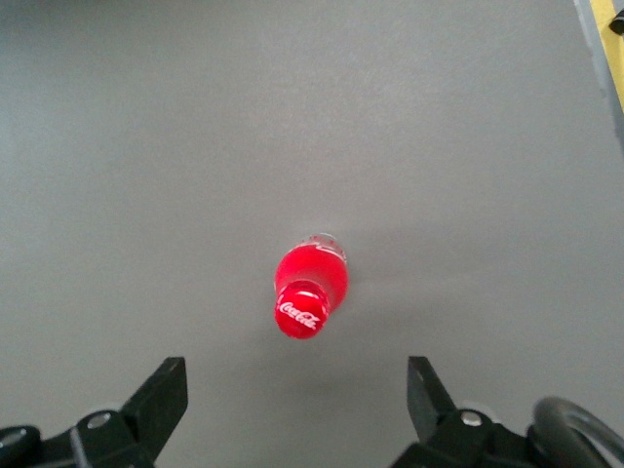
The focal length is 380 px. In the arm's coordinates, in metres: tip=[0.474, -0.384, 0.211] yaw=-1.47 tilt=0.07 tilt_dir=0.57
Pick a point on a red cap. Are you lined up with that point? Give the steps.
Red cap: at (302, 312)
Spot straight below the gripper: (298, 340)
Error right in the image ≈ 0.002 m
Error up in the image ≈ 0.014 m
Image right, in the arm's axes = (cos(yaw), sin(yaw)) = (cos(-1.47), sin(-1.47)) = (0.101, -0.995)
Image up, in the arm's axes = (-sin(yaw), cos(yaw)) = (0.995, 0.101)
Move = error right * image right + error up * image up = 0.002 * (0.101, -0.995) + 0.014 * (0.995, 0.101) = (0.014, -0.001) m
Goal = tip + move = (0.474, -0.384) + (0.014, -0.001) = (0.488, -0.385) m
Distance to move = sqrt(0.014^2 + (-0.001)^2) = 0.014 m
Lined up (within 0.02 m)? 0.014 < 0.02, so yes
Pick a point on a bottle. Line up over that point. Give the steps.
Bottle: at (310, 273)
Spot straight below the gripper: (298, 340)
Error right in the image ≈ 0.005 m
Error up in the image ≈ 0.028 m
Image right, in the arm's axes = (cos(yaw), sin(yaw)) = (cos(-1.47), sin(-1.47)) = (0.101, -0.995)
Image up, in the arm's axes = (-sin(yaw), cos(yaw)) = (0.995, 0.101)
Move = error right * image right + error up * image up = 0.005 * (0.101, -0.995) + 0.028 * (0.995, 0.101) = (0.028, -0.002) m
Goal = tip + move = (0.474, -0.384) + (0.028, -0.002) = (0.502, -0.386) m
Distance to move = sqrt(0.028^2 + (-0.002)^2) = 0.028 m
Lined up before the move (within 0.02 m)? 0.028 >= 0.02, so no
